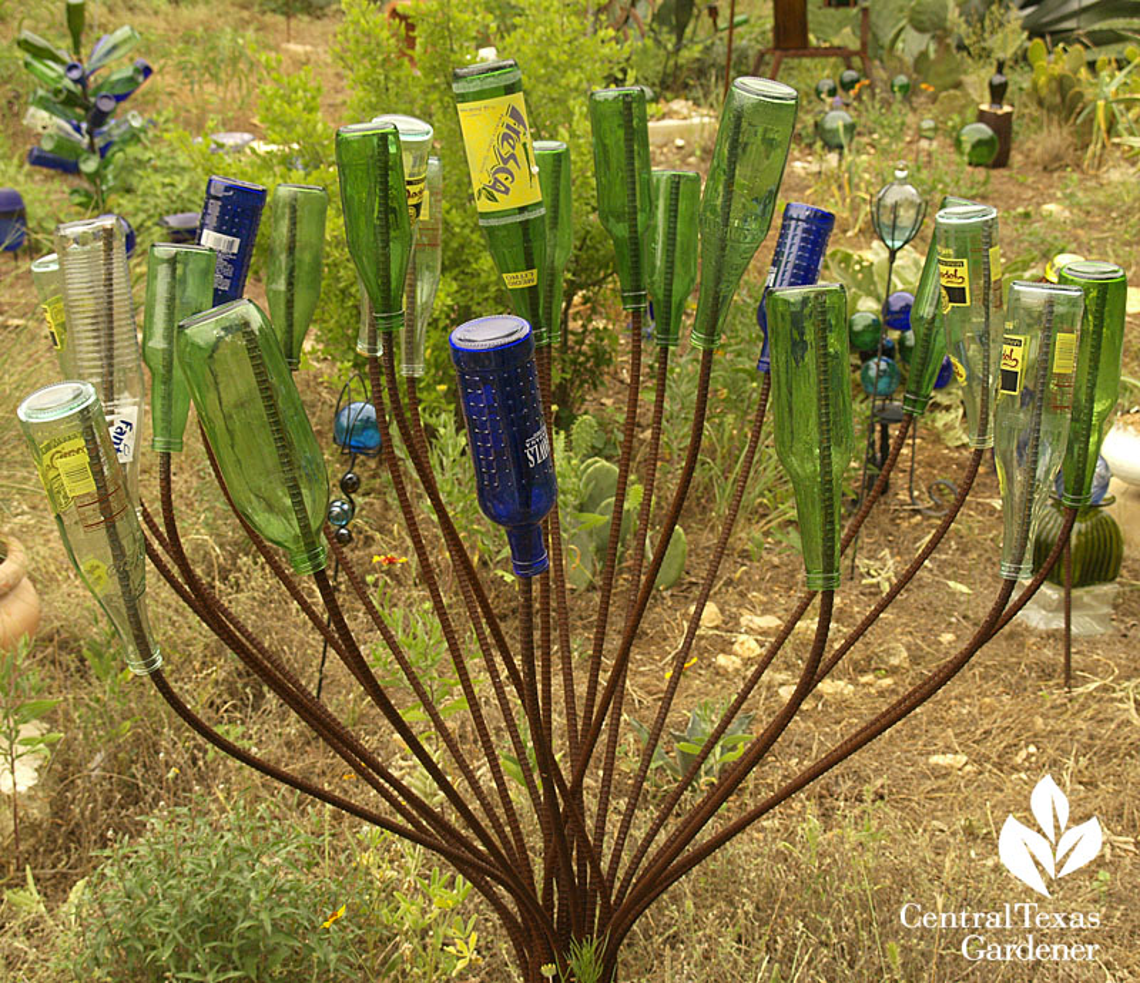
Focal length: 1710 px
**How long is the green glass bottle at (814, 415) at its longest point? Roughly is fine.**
0.3 m.

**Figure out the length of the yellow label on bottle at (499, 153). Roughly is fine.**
0.1 m.

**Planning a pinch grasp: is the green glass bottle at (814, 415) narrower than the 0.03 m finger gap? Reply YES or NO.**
NO.

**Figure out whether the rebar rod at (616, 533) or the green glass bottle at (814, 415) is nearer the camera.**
The green glass bottle.

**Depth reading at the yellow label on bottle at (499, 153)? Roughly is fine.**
1.5 m.

